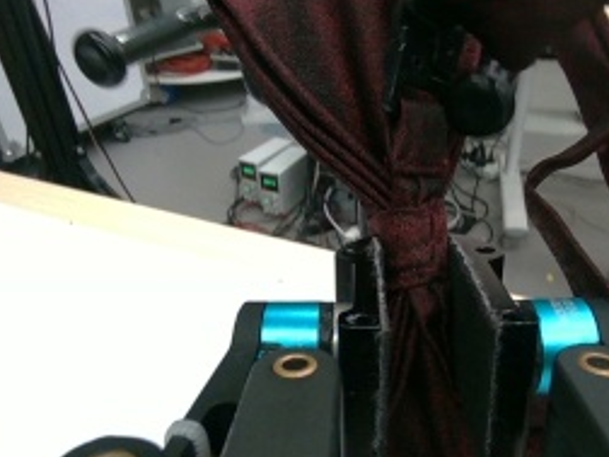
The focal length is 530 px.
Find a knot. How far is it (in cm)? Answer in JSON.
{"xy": [407, 228], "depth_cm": 9.9}
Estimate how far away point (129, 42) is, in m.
0.12
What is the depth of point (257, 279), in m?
0.36
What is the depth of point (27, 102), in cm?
115.3
